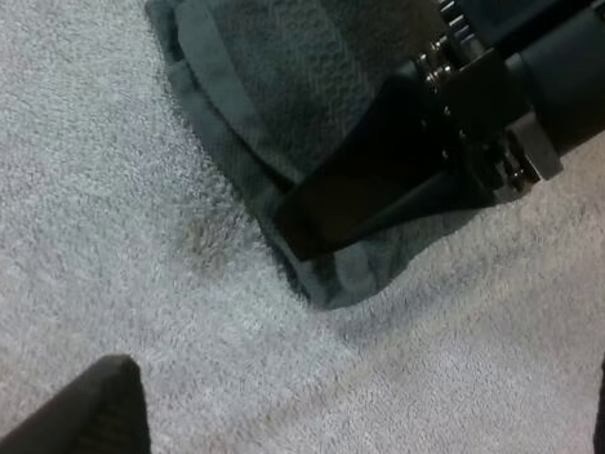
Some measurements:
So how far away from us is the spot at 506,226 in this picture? It's roughly 40.1 cm from the lens.
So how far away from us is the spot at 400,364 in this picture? It's roughly 34.9 cm from the lens.
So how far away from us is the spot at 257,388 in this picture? It's roughly 31.6 cm from the lens.
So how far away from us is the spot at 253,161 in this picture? It's roughly 34.1 cm from the lens.
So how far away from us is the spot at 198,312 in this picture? It's roughly 31.4 cm from the lens.
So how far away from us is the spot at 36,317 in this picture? It's roughly 28.8 cm from the lens.
